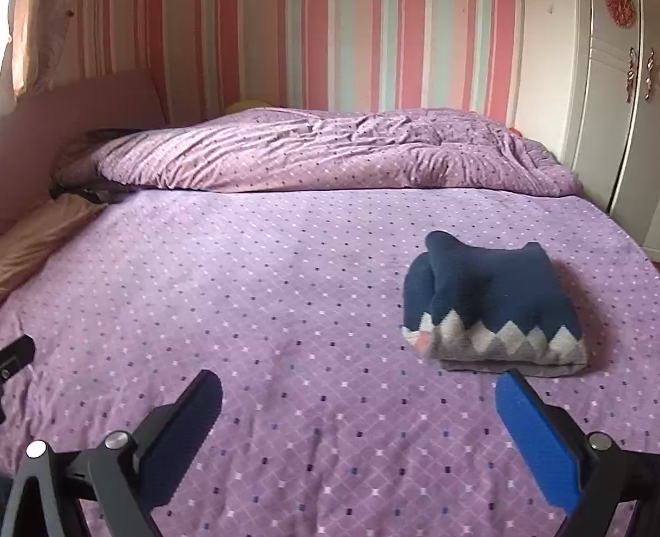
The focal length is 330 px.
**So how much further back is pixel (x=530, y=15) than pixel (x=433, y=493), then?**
Approximately 89.9 cm.

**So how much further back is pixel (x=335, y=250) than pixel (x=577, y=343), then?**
Approximately 32.8 cm.

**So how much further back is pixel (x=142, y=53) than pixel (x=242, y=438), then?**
Approximately 126.8 cm.

